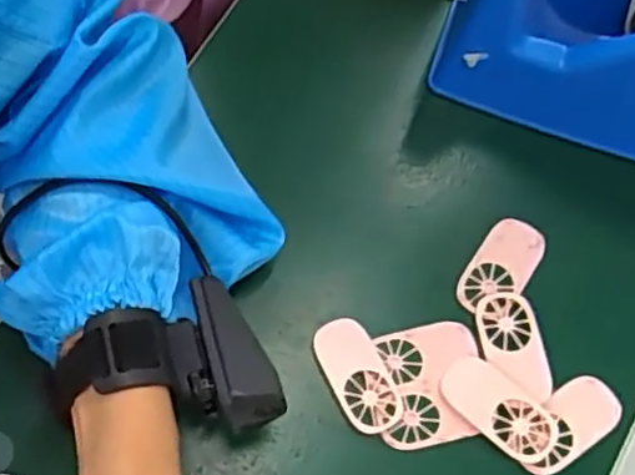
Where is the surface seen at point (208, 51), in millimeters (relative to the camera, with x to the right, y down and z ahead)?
(-72, -123, 494)

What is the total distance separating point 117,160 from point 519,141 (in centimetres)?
23.2

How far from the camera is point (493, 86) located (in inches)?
16.85

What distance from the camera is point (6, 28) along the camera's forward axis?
29.5 cm

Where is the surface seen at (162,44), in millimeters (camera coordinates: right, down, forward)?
(-76, -95, 365)

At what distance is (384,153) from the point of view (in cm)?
47.8

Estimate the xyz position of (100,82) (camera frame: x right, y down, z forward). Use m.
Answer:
(-0.103, -0.074, 0.347)

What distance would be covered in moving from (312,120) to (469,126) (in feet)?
0.323

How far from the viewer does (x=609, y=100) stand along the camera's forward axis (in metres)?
0.412

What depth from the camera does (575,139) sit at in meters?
0.442

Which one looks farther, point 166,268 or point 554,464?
point 554,464

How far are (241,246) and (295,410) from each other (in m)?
0.087

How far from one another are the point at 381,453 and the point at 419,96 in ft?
0.693

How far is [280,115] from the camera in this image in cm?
49.7

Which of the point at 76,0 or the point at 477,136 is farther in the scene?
the point at 477,136

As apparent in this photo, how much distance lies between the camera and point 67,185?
0.329 meters

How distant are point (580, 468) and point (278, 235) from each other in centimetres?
18.2

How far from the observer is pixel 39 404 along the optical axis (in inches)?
14.39

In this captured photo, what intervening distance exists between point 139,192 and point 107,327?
0.073m

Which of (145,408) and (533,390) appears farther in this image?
(533,390)

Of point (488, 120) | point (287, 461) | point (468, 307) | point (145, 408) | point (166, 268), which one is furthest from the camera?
point (488, 120)

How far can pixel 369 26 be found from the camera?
1.588ft

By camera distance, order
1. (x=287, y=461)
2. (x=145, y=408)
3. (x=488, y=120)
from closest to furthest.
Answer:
(x=145, y=408), (x=287, y=461), (x=488, y=120)
